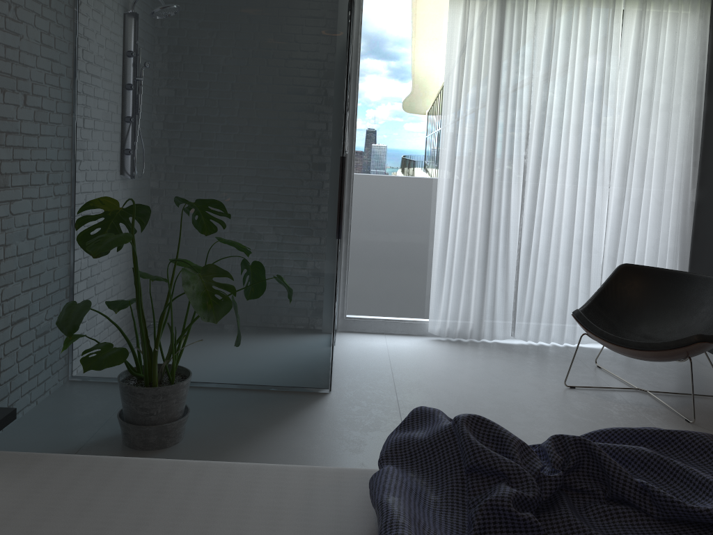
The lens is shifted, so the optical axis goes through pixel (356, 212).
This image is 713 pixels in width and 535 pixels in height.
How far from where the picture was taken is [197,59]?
10.4 ft

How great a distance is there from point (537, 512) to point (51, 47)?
2816 mm

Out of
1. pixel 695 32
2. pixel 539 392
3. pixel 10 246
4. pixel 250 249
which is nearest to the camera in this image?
pixel 10 246

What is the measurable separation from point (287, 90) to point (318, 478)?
82.3 inches

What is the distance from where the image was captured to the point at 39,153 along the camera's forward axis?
9.36 feet

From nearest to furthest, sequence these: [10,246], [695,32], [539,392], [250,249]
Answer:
[10,246], [250,249], [539,392], [695,32]

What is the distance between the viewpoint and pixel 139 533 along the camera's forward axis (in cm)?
130

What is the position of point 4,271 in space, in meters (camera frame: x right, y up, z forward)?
(-1.50, -0.25, 2.61)

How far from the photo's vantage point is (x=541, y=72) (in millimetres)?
4335

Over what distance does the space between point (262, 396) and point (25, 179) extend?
1.56 meters

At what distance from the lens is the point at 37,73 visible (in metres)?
2.80

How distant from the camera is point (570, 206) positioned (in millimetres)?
4371

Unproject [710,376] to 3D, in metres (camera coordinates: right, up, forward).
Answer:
(2.27, -1.05, 3.94)

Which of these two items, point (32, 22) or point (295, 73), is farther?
point (295, 73)

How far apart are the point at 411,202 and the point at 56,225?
2.38m

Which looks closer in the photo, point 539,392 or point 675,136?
point 539,392

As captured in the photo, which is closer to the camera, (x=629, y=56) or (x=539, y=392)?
(x=539, y=392)

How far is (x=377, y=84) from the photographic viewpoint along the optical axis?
14.5 feet

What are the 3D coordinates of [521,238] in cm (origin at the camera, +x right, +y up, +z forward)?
(119, -19, 441)

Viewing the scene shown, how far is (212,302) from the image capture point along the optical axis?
7.38 feet

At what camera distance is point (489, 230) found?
14.3 ft

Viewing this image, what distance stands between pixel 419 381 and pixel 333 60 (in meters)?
1.87

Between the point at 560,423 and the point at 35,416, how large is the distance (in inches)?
98.9
